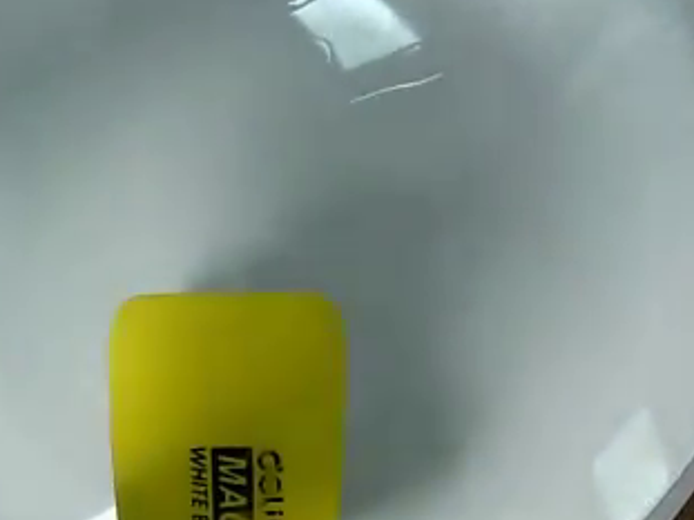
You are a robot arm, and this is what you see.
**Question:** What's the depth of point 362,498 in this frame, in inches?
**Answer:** Around 5.5 inches

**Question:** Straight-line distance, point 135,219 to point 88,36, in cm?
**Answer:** Around 9.6 centimetres

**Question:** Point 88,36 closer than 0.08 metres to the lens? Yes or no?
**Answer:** No

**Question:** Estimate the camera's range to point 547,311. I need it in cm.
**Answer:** Around 17.4 centimetres

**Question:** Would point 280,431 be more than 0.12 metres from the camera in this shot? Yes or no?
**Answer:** No

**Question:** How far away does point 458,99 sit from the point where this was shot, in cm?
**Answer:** Around 19.2 centimetres

